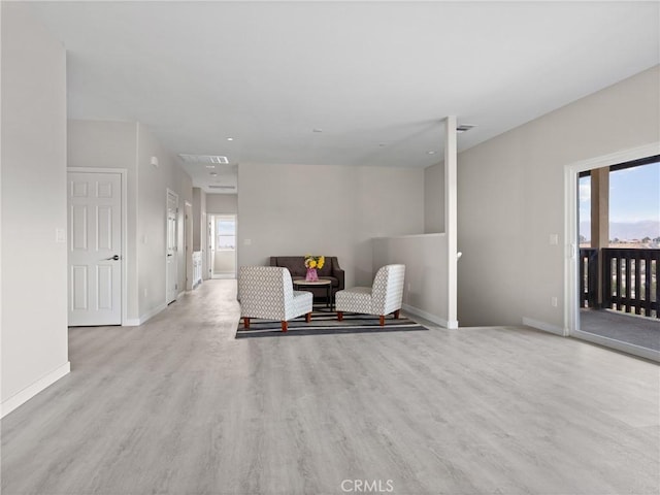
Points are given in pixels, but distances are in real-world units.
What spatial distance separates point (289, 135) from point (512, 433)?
15.4 feet

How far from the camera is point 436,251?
5.16 metres

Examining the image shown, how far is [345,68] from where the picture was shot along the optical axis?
11.6 feet

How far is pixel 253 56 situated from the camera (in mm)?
3289

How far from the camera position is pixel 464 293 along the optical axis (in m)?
6.67

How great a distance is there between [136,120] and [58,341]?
304cm

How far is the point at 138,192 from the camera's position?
16.6ft

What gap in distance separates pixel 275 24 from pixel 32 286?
8.14 feet

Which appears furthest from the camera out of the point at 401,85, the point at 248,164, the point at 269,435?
the point at 248,164

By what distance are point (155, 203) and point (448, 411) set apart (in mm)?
5051

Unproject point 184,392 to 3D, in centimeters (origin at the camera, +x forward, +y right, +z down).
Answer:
(276, -102, 102)

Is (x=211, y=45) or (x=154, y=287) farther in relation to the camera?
(x=154, y=287)

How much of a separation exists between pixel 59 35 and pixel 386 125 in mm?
3583

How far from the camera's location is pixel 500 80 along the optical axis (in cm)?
380

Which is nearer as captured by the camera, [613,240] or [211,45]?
[211,45]

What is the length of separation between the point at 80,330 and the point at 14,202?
280 centimetres

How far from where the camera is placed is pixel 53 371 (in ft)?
9.66

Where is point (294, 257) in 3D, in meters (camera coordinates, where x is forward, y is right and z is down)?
(7.50, -0.68, 0.19)

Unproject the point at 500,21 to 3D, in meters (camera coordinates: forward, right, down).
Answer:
(2.79, 1.21, -1.61)

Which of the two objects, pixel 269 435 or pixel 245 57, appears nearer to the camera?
pixel 269 435

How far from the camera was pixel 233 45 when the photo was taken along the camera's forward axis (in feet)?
10.2

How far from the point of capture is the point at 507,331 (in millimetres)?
4715

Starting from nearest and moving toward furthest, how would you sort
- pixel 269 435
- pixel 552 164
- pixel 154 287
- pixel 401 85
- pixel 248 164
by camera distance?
pixel 269 435, pixel 401 85, pixel 552 164, pixel 154 287, pixel 248 164
